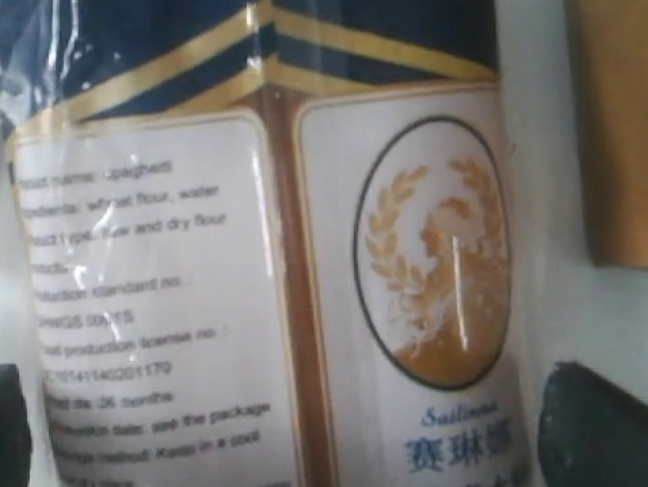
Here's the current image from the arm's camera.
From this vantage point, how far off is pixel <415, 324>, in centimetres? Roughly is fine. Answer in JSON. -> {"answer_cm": 11}
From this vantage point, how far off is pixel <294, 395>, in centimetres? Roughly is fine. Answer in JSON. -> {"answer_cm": 11}
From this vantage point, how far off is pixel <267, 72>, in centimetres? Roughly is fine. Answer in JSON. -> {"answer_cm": 11}
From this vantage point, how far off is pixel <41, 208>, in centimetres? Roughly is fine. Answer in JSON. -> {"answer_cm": 11}
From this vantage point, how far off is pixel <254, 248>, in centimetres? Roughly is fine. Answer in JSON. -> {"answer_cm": 11}
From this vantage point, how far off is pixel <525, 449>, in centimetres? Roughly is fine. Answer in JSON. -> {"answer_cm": 12}
